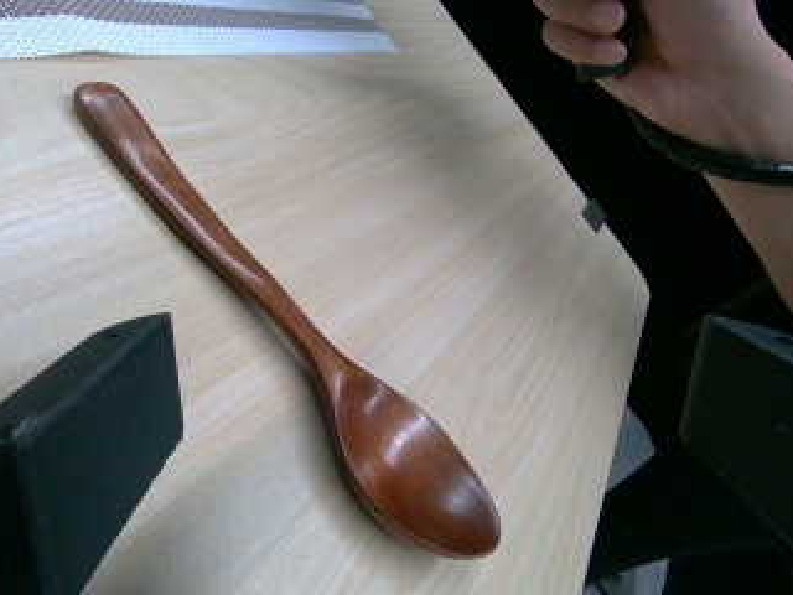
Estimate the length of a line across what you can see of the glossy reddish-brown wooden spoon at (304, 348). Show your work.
Real span ≈ 18.0 cm
Opposite edges: (85, 85), (477, 555)
Apparent span = √((477 - 85)² + (555 - 85)²) = 612 px
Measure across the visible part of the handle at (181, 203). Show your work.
Real span ≈ 10.7 cm
Opposite edges: (84, 85), (314, 365)
Apparent span = √((314 - 84)² + (365 - 85)²) = 362 px
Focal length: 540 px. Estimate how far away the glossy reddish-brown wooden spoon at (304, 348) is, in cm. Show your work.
Distance = focal length · real span / apparent span = 540 · 18.0 / 612 = 15.9 cm
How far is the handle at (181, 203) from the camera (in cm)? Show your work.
Distance = focal length · real span / apparent span = 540 · 10.7 / 362 = 16.0 cm
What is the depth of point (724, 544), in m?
0.418
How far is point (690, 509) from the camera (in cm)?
41.6
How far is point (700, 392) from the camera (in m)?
0.090
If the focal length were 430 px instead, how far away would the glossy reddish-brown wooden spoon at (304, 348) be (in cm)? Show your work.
Distance = focal length · real span / apparent span = 430 · 18.0 / 612 = 12.6 cm
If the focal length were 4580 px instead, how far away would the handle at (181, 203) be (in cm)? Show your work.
Distance = focal length · real span / apparent span = 4580 · 10.7 / 362 = 135.4 cm
